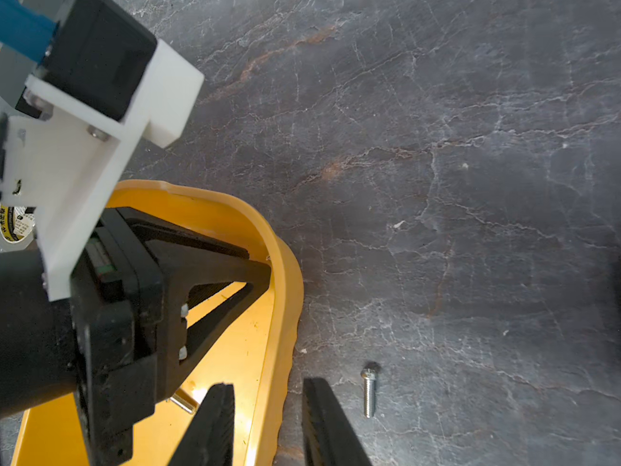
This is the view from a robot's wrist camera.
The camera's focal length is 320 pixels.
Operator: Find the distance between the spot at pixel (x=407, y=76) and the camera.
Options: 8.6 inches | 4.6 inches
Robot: 8.6 inches
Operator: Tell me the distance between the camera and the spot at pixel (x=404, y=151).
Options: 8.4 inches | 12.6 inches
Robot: 8.4 inches
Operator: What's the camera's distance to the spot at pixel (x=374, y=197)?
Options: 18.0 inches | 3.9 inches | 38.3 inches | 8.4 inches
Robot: 8.4 inches
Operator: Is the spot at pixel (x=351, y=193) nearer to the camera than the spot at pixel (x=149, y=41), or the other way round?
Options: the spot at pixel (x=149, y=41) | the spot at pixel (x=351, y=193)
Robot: the spot at pixel (x=149, y=41)
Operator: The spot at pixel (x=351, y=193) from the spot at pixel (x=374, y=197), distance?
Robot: 0.6 inches
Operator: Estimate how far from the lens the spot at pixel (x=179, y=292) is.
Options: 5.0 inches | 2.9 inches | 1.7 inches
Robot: 5.0 inches
